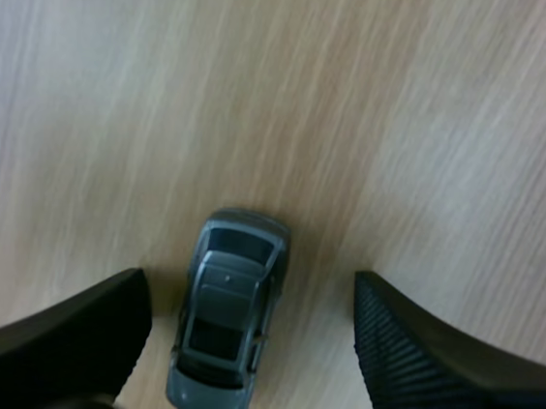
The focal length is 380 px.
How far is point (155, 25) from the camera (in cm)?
10.0
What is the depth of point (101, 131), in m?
0.108
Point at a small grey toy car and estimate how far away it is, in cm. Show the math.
Location: (228, 322)
Edges: (182, 302), (267, 323)
Span in the image = √((267 - 182)² + (323 - 302)²) = 88 px
Real span ≈ 2.4 cm
Depth = focal length · real span / span in the image = 380 · 2.4 / 88 = 10.4 cm
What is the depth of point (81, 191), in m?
0.112
